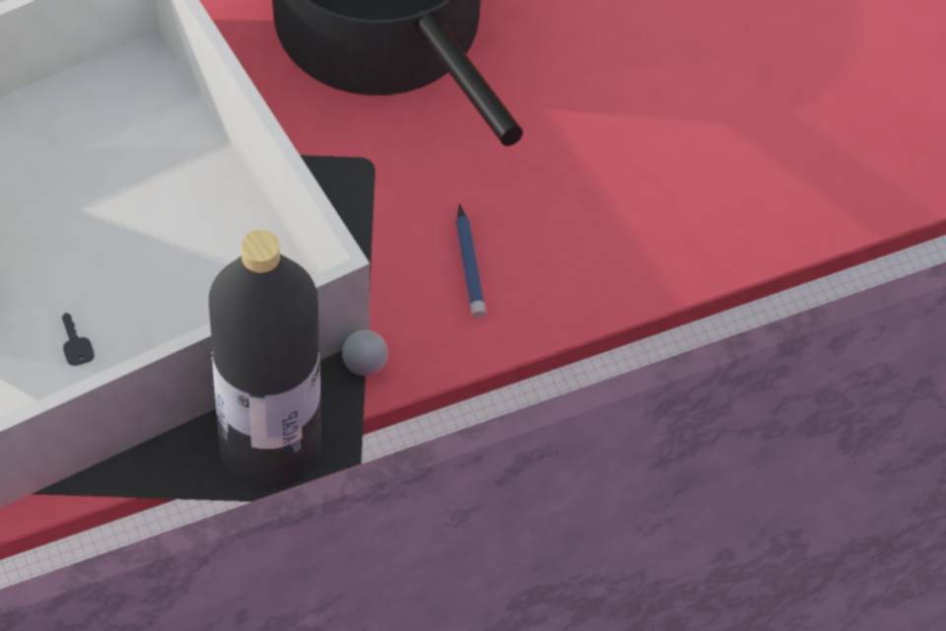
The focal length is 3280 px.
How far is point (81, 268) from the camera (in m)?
2.917
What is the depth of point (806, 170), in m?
2.998
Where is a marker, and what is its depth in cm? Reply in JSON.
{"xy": [470, 264], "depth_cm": 291.8}
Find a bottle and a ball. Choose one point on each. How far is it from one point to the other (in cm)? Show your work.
Bottle: at (266, 365), depth ≈ 263.5 cm
Ball: at (365, 353), depth ≈ 283.8 cm
Difference in the image plane ≈ 7.3 cm
Depth difference = 283.8 - 263.5 = 20.3 cm
Distance = √(difference in the image plane² + depth difference²) = √(7.3² + 20.3²) = 21.6 cm
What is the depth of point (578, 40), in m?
3.070
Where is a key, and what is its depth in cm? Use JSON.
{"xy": [76, 344], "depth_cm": 287.0}
